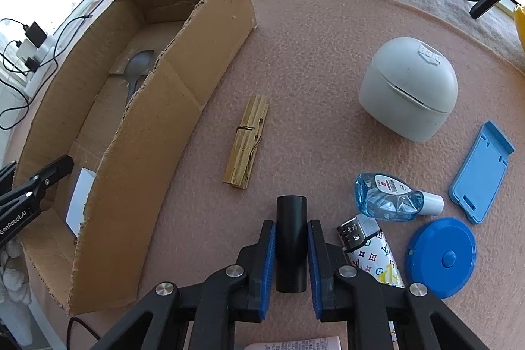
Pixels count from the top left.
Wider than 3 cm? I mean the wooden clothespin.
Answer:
No
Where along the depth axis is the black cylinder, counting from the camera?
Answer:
11.5 cm
